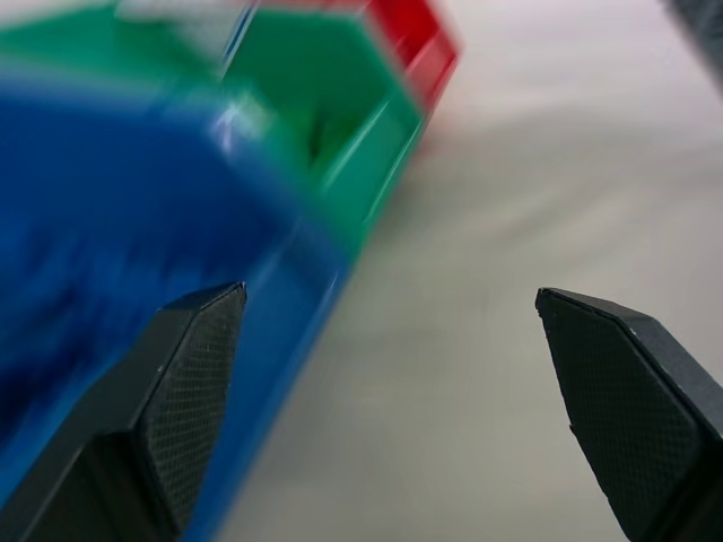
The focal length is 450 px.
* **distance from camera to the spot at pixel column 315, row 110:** 23.9 cm
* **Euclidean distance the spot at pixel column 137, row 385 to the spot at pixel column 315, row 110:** 20.6 cm
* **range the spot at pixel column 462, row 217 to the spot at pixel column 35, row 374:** 19.3 cm
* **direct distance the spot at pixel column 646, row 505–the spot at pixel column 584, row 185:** 22.5 cm
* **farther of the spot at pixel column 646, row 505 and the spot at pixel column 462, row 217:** the spot at pixel column 462, row 217
